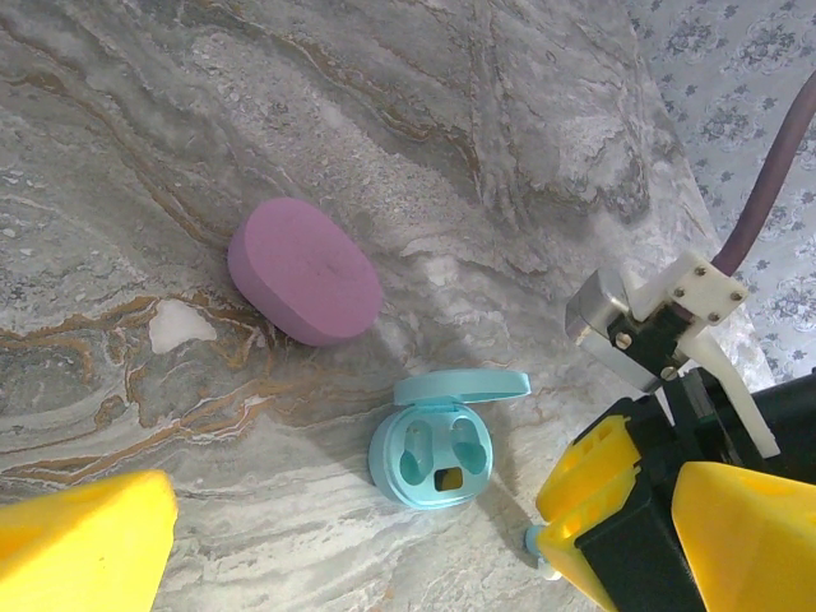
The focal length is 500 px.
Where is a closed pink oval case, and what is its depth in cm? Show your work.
Pixel: (304, 269)
Opposite edges: (247, 218), (361, 332)
Apparent span = √((361 − 247)² + (332 − 218)²) = 161 px
Real span ≈ 5.7 cm
Depth = focal length × real span / apparent span = 500 × 5.7 / 161 = 17.7 cm
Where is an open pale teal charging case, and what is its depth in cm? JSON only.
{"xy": [440, 445], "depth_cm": 20.5}
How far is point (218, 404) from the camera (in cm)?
17.2
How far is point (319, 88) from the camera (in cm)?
24.0
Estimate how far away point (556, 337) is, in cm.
31.0
